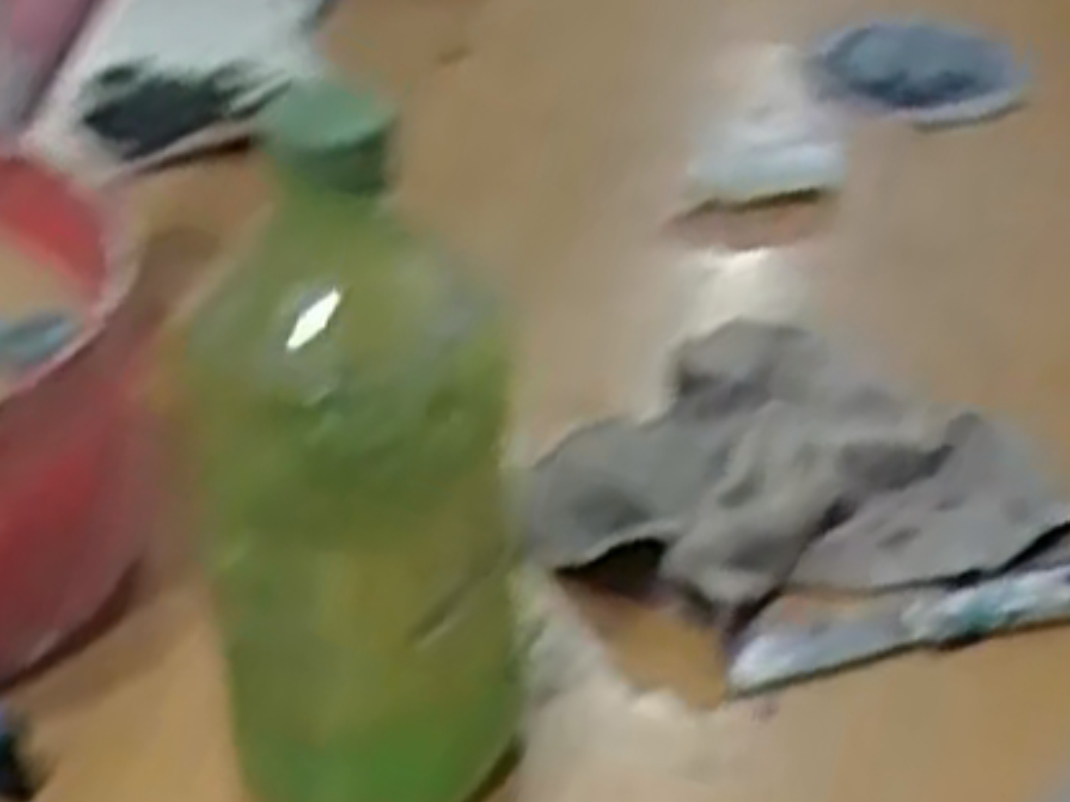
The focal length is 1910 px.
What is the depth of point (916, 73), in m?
0.936
